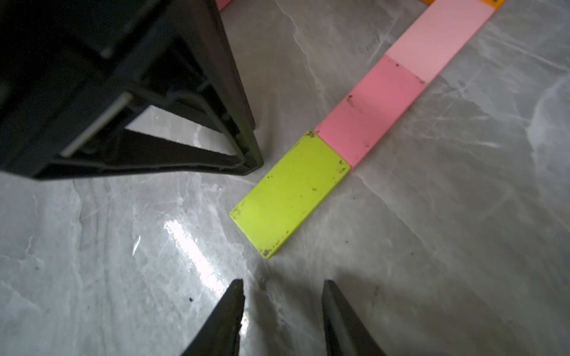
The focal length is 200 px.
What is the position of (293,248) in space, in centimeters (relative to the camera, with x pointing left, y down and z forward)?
(-0.6, 3.6, 11.0)

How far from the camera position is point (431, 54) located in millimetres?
111

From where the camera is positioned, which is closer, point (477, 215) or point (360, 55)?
point (477, 215)

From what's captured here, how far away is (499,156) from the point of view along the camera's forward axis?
10.9cm

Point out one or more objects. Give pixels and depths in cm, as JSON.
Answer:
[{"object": "pink block", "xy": [370, 114], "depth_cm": 10.7}]

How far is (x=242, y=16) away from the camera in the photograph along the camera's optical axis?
0.152 metres

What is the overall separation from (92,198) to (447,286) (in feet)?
0.695

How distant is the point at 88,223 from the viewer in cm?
12.7

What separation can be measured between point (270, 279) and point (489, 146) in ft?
0.455

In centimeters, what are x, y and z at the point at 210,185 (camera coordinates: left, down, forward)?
(4.5, 0.5, 12.4)

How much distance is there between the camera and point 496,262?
0.098m

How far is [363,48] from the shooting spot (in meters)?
0.134

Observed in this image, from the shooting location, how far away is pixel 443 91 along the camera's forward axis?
12.1 centimetres

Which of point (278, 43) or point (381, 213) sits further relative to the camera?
point (278, 43)

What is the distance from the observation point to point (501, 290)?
0.095m

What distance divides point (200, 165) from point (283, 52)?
9.8cm

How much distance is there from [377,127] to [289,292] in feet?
0.306

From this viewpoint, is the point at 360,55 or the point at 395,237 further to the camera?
the point at 360,55
